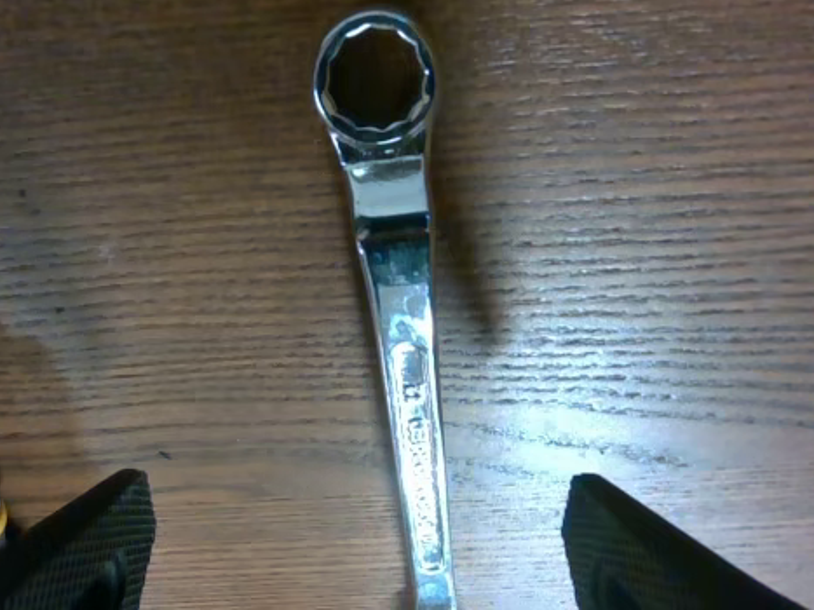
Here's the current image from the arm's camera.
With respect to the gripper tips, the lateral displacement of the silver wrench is 0.003 meters to the right.
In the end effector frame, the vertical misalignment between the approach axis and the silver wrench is 0.066 meters up.
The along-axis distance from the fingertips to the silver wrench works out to 0.022 meters.
